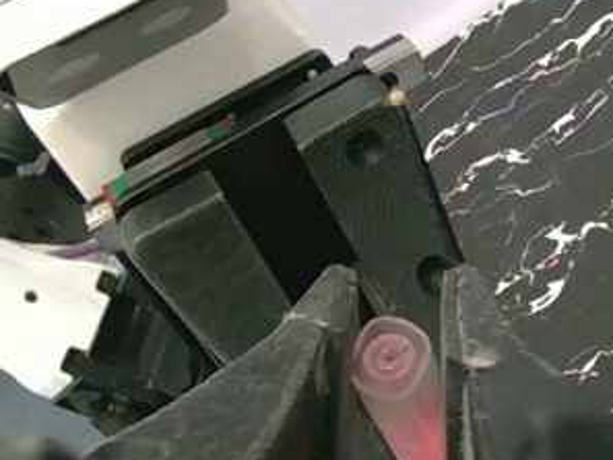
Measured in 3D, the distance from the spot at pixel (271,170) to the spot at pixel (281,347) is 9.1 cm.
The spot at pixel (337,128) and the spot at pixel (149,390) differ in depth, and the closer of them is the spot at pixel (337,128).
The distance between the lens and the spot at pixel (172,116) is 19.7 cm.
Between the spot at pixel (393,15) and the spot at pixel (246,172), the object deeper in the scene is the spot at pixel (393,15).
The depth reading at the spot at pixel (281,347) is 10.6 cm.
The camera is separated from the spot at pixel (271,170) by 19.3 cm.
